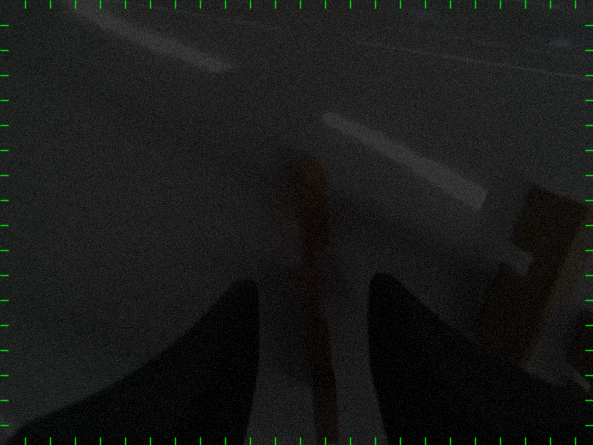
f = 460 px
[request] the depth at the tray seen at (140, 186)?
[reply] 133 mm
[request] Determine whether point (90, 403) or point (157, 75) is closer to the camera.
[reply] point (90, 403)
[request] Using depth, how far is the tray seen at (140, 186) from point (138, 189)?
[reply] 1 mm
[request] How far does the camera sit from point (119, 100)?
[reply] 127 mm
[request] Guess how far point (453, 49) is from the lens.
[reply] 129 mm
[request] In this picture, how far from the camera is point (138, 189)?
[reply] 133 mm
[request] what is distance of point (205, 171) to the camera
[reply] 132 mm
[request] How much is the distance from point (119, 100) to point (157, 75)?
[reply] 13 mm
